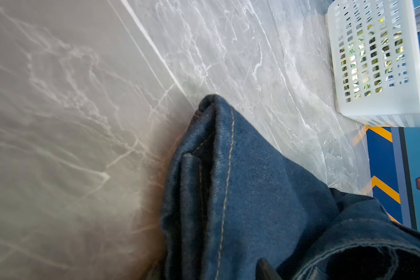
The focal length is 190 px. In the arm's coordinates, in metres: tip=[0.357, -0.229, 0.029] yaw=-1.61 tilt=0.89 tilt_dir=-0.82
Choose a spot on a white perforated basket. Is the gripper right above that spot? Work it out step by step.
White perforated basket: pixel (376, 66)
Going straight down, the gripper lands at: (208, 271)
Offset right in the picture ≈ 0.304 m
Offset up in the picture ≈ 0.209 m
Picture right, in the arm's axes = (cos(yaw), sin(yaw)) = (cos(-1.61), sin(-1.61)) = (-0.039, -0.999)
Picture up, in the arm's axes = (-sin(yaw), cos(yaw)) = (0.999, -0.039)
Move = offset right * picture right + offset up * picture up = 0.304 * (-0.039, -0.999) + 0.209 * (0.999, -0.039) = (0.197, -0.312) m
New position = tip + move = (0.357, -0.229) + (0.197, -0.312) = (0.554, -0.541) m
Length of the move = sqrt(0.197^2 + (-0.312)^2) = 0.369 m
Lined up (within 0.02 m)? 0.369 >= 0.02, so no
